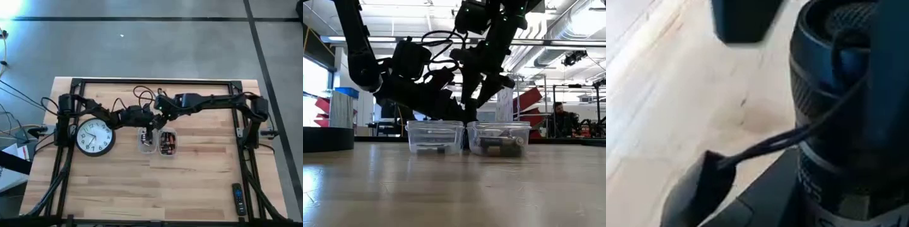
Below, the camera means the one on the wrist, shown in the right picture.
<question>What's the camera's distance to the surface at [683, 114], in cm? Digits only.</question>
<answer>23.0</answer>
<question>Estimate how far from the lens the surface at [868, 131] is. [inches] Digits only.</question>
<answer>2.4</answer>
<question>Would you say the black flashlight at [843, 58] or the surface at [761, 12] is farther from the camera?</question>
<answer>surface at [761, 12]</answer>
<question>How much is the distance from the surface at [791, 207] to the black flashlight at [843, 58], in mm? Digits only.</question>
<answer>34</answer>
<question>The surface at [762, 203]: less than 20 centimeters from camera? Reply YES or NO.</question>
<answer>YES</answer>
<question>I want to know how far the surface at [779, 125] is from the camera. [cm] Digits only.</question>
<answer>21.1</answer>
